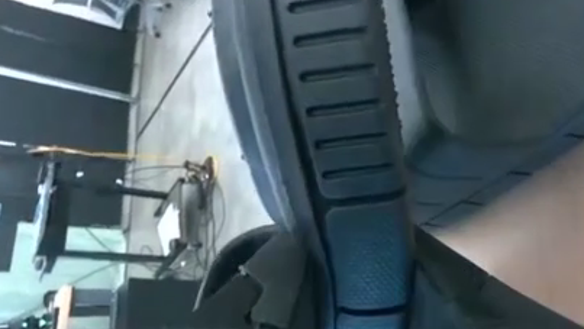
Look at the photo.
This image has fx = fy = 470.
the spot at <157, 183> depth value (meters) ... 3.92
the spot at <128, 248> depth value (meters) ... 4.61
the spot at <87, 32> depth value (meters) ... 4.91
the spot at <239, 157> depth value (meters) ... 2.91
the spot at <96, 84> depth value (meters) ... 4.86
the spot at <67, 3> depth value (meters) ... 4.63
